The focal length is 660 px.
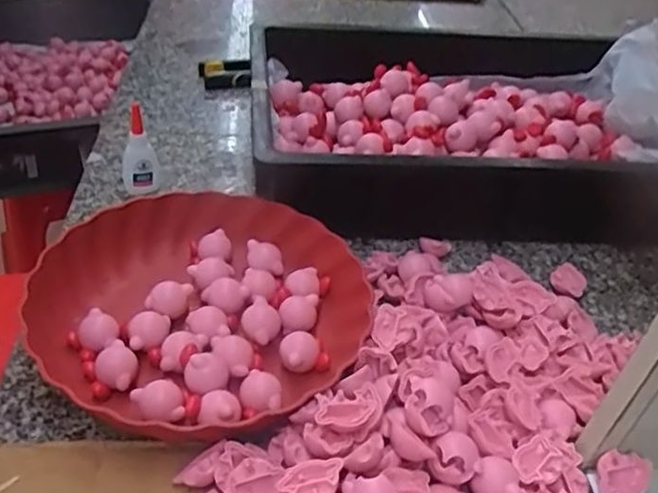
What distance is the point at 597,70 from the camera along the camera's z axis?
31.17 inches

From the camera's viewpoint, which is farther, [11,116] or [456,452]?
[11,116]

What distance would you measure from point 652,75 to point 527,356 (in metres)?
0.389

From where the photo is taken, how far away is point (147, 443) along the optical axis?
15.96 inches

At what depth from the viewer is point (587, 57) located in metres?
0.854

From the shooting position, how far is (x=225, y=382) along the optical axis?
17.23 inches

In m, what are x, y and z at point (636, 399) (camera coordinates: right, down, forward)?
(0.172, 0.086, 0.381)

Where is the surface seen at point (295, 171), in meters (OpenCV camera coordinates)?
(-0.028, -0.061, 0.548)

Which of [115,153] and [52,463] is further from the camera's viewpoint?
[115,153]

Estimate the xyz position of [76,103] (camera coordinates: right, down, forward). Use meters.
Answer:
(-0.432, -0.244, 1.117)

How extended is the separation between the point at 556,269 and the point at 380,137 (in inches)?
7.67

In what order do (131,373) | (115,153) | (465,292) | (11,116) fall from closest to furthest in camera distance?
(131,373) < (465,292) < (115,153) < (11,116)

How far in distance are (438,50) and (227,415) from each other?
557mm

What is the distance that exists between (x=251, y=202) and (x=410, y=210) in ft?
0.472

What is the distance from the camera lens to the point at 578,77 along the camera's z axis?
31.57 inches

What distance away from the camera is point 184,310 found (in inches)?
19.45

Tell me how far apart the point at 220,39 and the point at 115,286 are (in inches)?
20.38

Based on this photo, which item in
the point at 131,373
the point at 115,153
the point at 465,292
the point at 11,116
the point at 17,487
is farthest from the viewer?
the point at 11,116

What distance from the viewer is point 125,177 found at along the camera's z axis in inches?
24.98

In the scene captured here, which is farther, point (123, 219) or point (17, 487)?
point (123, 219)

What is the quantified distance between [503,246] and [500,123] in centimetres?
11.5

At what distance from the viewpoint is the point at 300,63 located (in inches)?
29.49

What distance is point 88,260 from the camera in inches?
19.57
